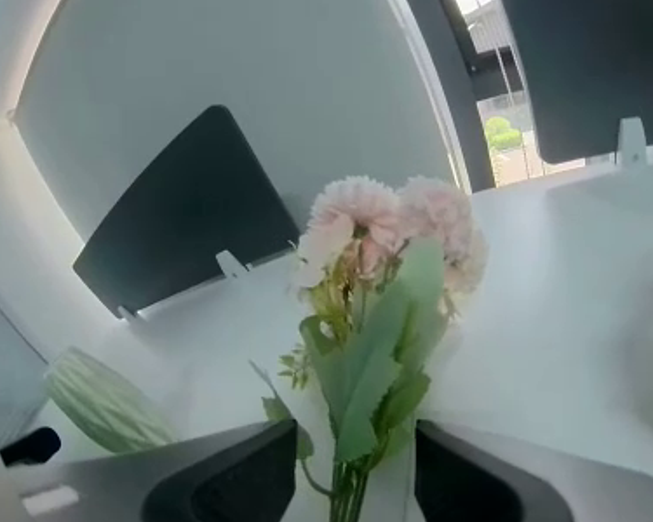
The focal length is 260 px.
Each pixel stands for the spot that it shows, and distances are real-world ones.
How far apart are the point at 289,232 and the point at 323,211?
0.929ft

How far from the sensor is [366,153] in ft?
1.596

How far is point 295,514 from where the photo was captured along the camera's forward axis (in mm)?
103

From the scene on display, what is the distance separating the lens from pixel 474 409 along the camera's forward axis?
11.0 centimetres

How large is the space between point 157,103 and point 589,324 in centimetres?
79.6

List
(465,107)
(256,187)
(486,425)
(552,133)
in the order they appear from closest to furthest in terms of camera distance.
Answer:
(486,425) < (552,133) < (256,187) < (465,107)

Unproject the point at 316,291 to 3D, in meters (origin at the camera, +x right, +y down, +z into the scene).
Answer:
(-0.005, 0.015, 0.130)

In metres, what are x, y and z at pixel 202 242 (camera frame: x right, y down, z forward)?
(-0.228, -0.036, 0.470)

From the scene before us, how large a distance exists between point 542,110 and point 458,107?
0.902 ft

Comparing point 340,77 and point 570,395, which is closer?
point 570,395

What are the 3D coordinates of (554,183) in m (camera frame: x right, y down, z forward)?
(0.273, -0.103, 0.249)

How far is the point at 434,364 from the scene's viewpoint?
0.481ft

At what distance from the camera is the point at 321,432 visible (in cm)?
14.4

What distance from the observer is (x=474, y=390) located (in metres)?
0.118

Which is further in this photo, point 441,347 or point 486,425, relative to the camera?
point 441,347

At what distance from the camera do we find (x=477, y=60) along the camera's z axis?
0.422 metres

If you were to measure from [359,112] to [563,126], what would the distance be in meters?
0.330

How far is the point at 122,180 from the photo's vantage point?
2.159ft

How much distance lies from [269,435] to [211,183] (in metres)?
0.400

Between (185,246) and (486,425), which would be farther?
(185,246)

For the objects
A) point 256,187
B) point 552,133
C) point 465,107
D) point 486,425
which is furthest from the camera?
point 465,107

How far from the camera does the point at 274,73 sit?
17.65 inches

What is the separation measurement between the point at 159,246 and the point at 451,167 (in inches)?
23.68
